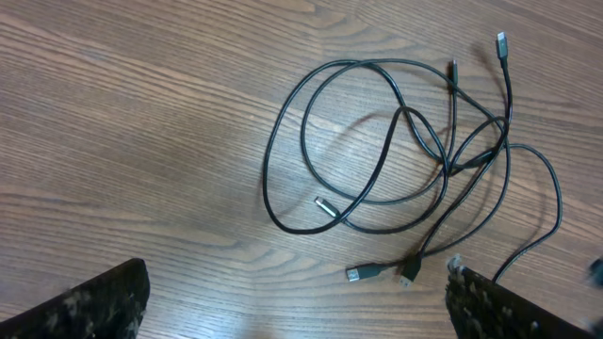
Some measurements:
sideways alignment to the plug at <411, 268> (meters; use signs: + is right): 0.131
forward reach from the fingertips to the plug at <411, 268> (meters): 0.207
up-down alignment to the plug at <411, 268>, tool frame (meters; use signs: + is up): -0.196
